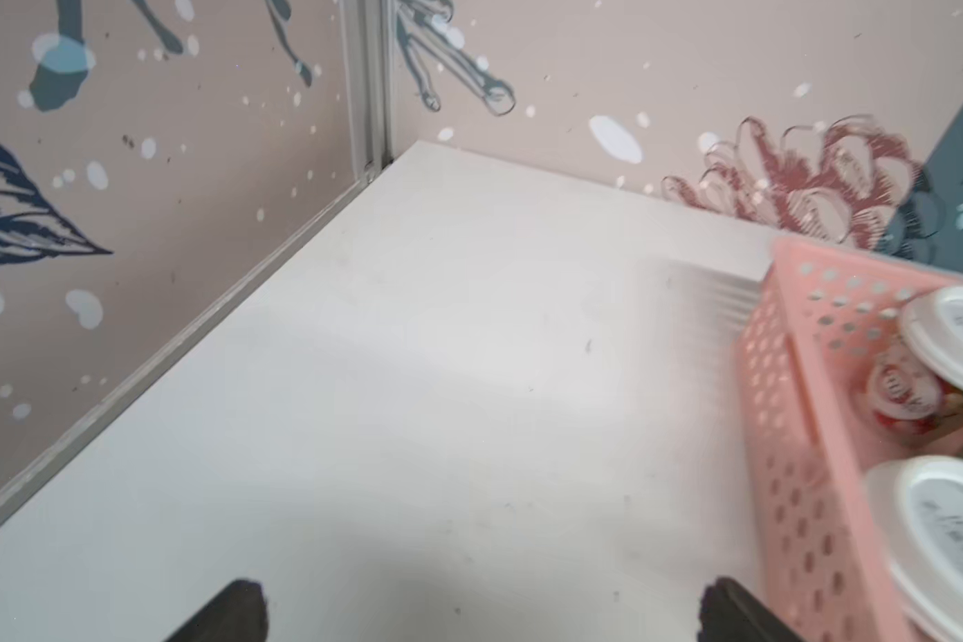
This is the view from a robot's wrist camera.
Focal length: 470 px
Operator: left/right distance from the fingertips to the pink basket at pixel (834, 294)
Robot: right 23.2 centimeters
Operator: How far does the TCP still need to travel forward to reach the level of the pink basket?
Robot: around 22.3 centimeters
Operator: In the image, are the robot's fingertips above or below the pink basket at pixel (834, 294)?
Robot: below
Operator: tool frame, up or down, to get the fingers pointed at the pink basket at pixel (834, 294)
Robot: down
